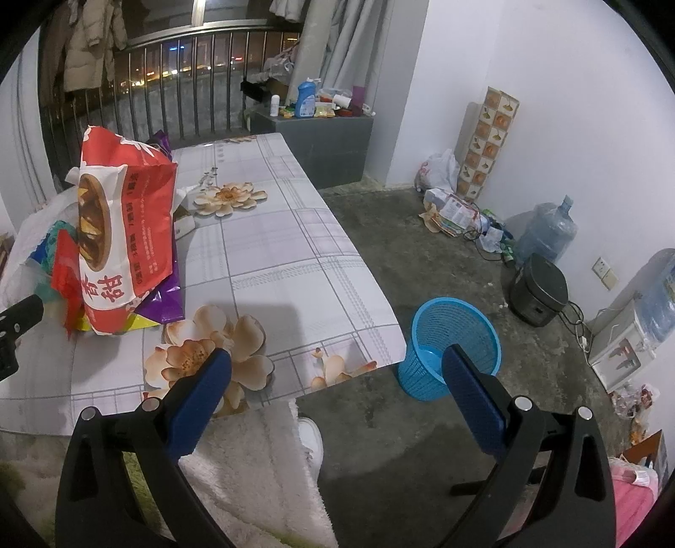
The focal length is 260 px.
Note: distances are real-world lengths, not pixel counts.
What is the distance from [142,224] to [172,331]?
96mm

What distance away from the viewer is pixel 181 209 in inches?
12.47

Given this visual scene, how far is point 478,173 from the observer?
127.3 centimetres

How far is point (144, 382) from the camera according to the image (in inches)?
6.24

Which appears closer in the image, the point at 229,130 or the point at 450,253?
the point at 450,253

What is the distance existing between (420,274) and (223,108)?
2.23 m

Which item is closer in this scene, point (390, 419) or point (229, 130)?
point (390, 419)

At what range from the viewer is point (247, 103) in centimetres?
189.9

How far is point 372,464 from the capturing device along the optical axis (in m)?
0.52

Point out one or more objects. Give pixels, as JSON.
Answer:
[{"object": "blue basket", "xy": [430, 357]}]

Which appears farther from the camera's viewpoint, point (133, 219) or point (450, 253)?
point (450, 253)

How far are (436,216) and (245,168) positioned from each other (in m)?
1.06

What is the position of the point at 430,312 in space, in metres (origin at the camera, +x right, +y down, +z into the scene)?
(0.251, 0.088, 0.638)

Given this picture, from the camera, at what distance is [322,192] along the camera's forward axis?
1314mm

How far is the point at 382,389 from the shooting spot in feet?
2.19

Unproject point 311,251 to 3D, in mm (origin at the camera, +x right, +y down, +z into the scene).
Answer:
(-26, -30, 293)

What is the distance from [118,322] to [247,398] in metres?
0.13

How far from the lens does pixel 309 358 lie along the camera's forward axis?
200 mm
